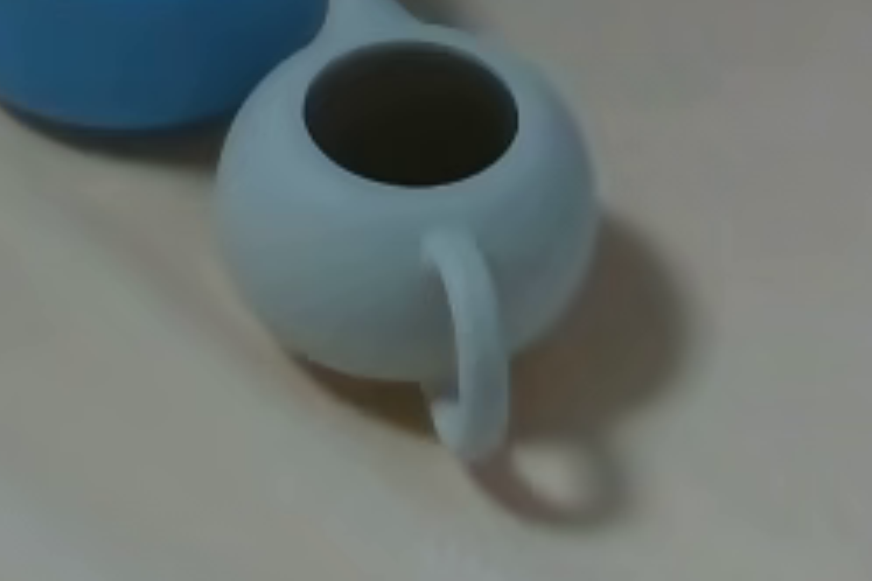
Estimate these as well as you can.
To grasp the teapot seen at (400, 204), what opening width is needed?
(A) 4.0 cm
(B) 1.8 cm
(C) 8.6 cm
C
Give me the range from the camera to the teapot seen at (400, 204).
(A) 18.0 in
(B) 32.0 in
A
